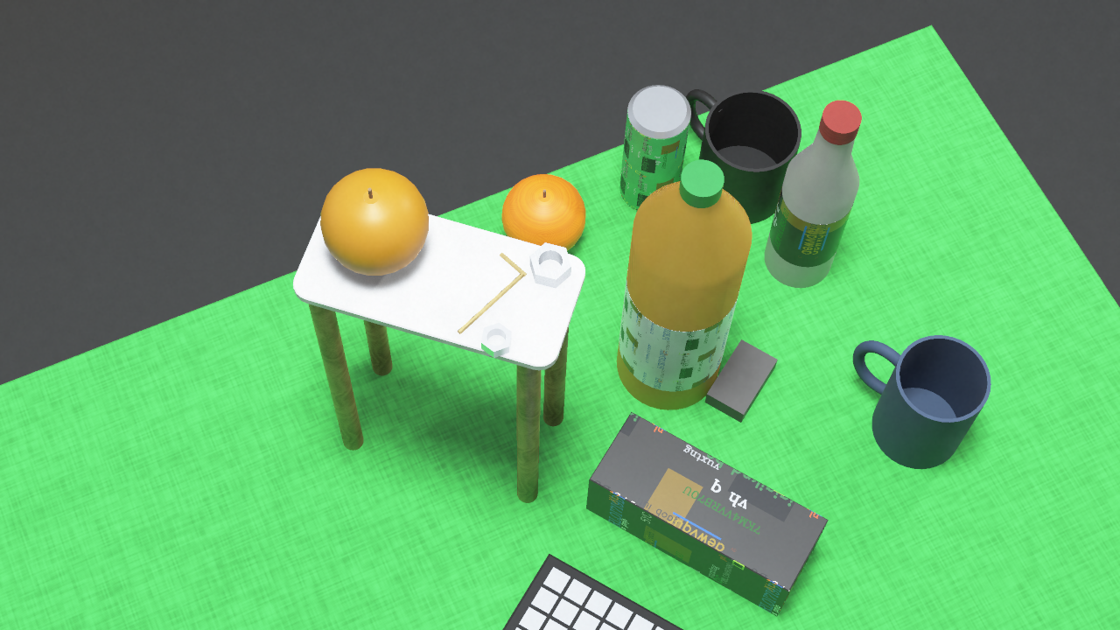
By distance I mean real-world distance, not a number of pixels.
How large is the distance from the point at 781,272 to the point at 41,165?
1168mm

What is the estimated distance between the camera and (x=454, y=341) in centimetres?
116.2

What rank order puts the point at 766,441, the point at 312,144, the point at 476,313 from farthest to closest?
1. the point at 312,144
2. the point at 766,441
3. the point at 476,313

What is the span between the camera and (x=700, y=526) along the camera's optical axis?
1329 millimetres

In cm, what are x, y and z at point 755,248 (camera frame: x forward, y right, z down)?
(151.6, 17.3, -5.9)

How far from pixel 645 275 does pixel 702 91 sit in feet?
0.969

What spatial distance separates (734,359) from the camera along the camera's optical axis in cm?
144.9

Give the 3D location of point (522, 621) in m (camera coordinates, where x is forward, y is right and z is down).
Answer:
(1.347, -0.029, 0.242)

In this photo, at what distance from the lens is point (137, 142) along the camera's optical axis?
226.4cm

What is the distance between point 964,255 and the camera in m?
1.518

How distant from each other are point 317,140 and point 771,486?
105.6 cm

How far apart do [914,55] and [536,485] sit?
1.862 feet

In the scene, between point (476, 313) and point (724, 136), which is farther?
point (724, 136)

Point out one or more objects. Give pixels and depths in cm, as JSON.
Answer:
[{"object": "mug", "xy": [748, 143], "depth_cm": 155.3}, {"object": "hex key", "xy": [497, 296], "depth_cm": 117.4}]

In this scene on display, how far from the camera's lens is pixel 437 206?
7.320ft

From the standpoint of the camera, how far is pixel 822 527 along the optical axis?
1.331 metres

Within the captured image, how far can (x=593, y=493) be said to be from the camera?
1.365 m

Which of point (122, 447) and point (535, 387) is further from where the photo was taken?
point (122, 447)
